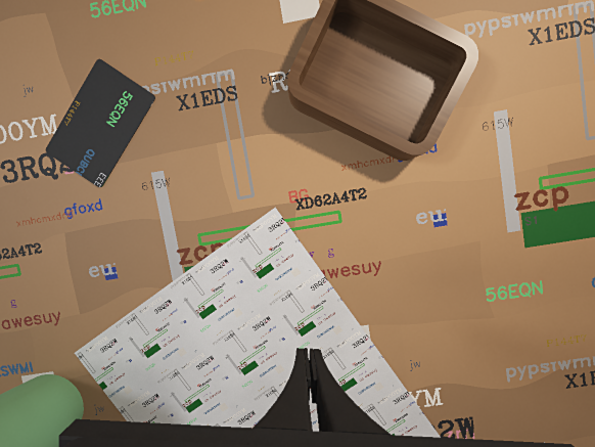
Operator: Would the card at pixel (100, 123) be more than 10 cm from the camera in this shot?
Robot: yep
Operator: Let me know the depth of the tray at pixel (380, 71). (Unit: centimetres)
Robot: The tray at pixel (380, 71) lies at roughly 21 cm from the camera.
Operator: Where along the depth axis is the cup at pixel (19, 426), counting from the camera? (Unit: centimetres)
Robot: The camera sees the cup at pixel (19, 426) at a depth of 18 cm.
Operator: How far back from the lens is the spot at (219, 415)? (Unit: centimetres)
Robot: Relative to the camera, the spot at (219, 415) sits at a depth of 23 cm.
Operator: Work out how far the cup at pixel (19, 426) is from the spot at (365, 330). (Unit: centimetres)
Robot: Measured point to point, the cup at pixel (19, 426) and the spot at (365, 330) are 25 cm apart.
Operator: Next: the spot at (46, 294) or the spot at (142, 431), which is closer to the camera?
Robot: Between the spot at (46, 294) and the spot at (142, 431), the lens is nearest to the spot at (142, 431).
